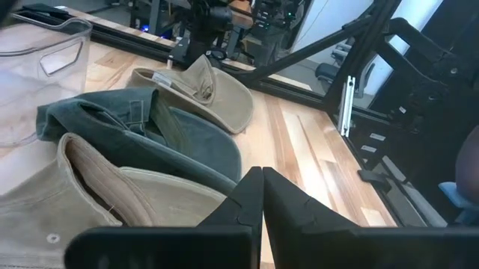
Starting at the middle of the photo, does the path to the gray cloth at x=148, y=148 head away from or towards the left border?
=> towards
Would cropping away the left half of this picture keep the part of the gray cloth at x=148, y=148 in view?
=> no
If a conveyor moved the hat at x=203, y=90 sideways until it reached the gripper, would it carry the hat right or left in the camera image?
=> right
